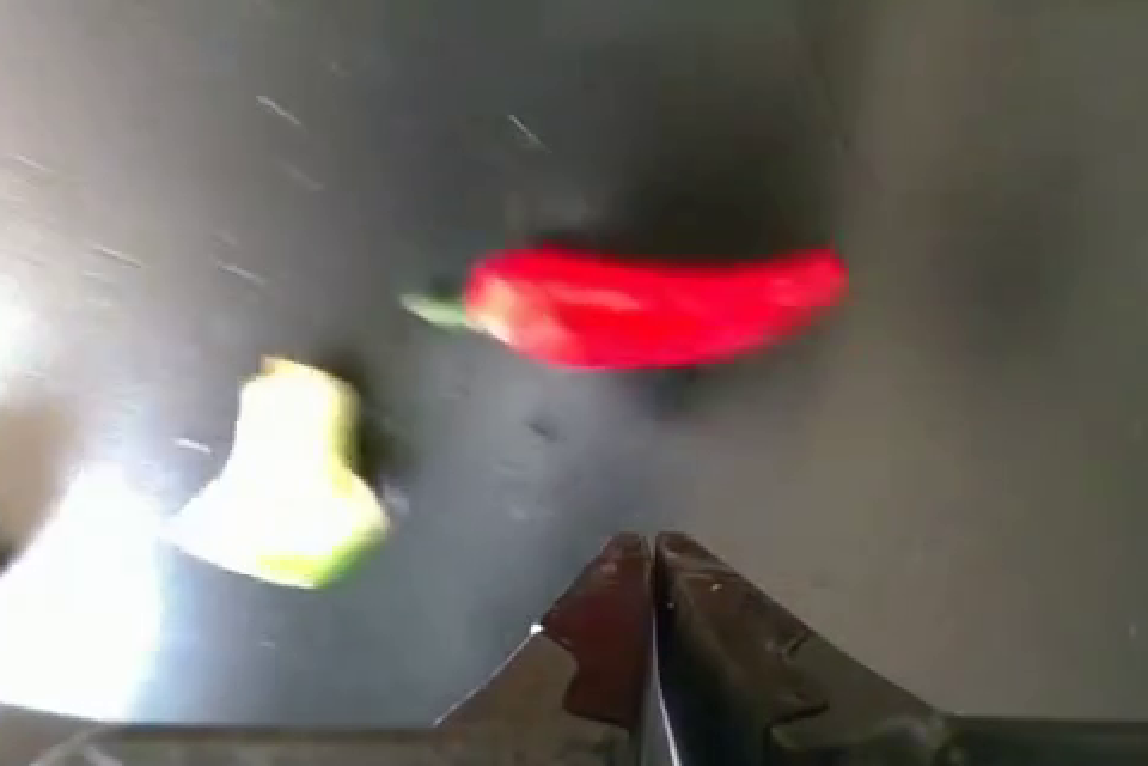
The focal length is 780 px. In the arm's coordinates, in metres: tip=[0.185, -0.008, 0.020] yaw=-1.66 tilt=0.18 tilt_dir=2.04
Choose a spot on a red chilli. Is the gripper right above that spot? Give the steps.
Red chilli: at (642, 307)
Where the gripper would land: (668, 491)
Gap right in the image ≈ -0.004 m
Gap up in the image ≈ 0.036 m
Image right, in the arm's axes = (cos(yaw), sin(yaw)) = (cos(-1.66), sin(-1.66)) = (-0.089, -0.996)
Image up, in the arm's axes = (-sin(yaw), cos(yaw)) = (0.996, -0.089)
Move = gap right × image right + gap up × image up = -0.004 × (-0.089, -0.996) + 0.036 × (0.996, -0.089) = (0.036, 0.001) m
New position = tip + move = (0.185, -0.008) + (0.036, 0.001) = (0.221, -0.007) m
Length of the move = √(0.036² + 0.001²) = 0.036 m
Lined up (within 0.02 m)? 0.036 ≥ 0.02, so no
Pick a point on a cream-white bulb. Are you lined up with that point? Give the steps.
Cream-white bulb: at (290, 482)
Where the gripper would land: (668, 491)
Gap right in the image ≈ -0.063 m
Gap up in the image ≈ 0.001 m
Image right, in the arm's axes = (cos(yaw), sin(yaw)) = (cos(-1.66), sin(-1.66)) = (-0.089, -0.996)
Image up, in the arm's axes = (-sin(yaw), cos(yaw)) = (0.996, -0.089)
Move = gap right × image right + gap up × image up = -0.063 × (-0.089, -0.996) + 0.001 × (0.996, -0.089) = (0.007, 0.063) m
New position = tip + move = (0.185, -0.008) + (0.007, 0.063) = (0.192, 0.055) m
Length of the move = √(0.007² + 0.063²) = 0.063 m
Lined up (within 0.02 m)? 0.063 ≥ 0.02, so no
